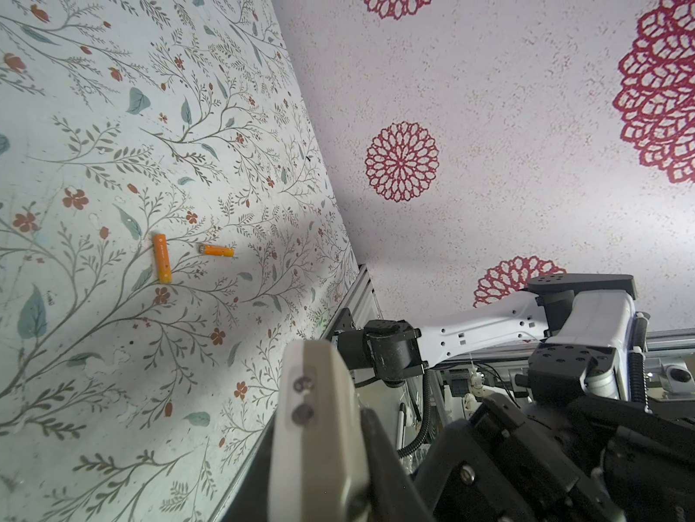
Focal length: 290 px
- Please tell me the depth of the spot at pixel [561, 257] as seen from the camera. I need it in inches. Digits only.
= 26.9
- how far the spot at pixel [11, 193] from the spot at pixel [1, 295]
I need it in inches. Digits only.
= 2.5
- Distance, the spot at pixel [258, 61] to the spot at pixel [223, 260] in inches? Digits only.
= 14.8
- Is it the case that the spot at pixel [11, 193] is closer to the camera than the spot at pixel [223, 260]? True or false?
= True
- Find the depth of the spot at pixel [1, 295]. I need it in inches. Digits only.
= 6.3
